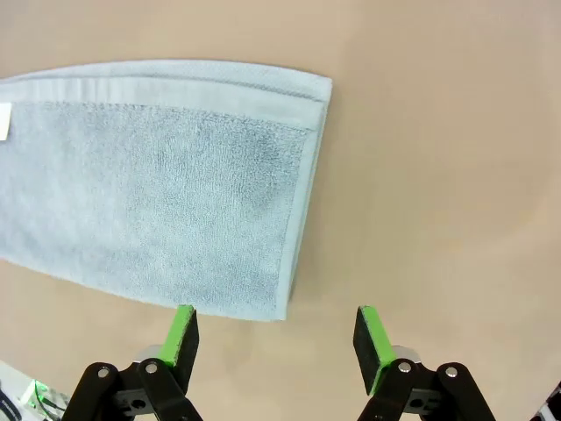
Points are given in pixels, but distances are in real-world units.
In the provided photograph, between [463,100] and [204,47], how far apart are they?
174 millimetres

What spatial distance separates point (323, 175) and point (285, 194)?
28mm

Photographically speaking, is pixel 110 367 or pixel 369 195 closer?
pixel 110 367

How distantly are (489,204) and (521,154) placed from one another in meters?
0.048

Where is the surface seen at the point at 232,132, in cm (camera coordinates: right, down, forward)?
(-3.1, -5.3, 19.5)

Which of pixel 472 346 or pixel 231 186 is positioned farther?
pixel 472 346

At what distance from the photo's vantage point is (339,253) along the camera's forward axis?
0.222 metres

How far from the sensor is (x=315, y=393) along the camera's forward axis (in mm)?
276

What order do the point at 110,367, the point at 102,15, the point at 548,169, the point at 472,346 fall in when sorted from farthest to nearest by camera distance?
the point at 472,346, the point at 548,169, the point at 102,15, the point at 110,367

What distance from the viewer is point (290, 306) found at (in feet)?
0.785

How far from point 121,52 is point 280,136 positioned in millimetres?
127

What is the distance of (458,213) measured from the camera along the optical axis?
0.207 meters

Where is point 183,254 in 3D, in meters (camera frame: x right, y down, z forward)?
(-0.073, 0.028, 0.227)

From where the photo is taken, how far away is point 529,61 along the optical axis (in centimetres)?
16.4

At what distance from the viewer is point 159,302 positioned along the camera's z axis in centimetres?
24.5

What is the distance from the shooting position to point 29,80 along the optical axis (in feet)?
0.602

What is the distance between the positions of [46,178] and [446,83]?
31.2 cm

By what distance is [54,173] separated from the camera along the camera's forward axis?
0.210 m

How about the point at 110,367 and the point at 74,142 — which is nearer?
the point at 110,367

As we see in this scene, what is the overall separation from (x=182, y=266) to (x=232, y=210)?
6.1cm

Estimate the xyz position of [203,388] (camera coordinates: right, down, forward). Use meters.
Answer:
(-0.079, 0.174, 0.283)

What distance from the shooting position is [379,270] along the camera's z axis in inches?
8.87

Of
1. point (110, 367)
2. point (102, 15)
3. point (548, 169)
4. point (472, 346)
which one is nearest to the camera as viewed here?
point (110, 367)
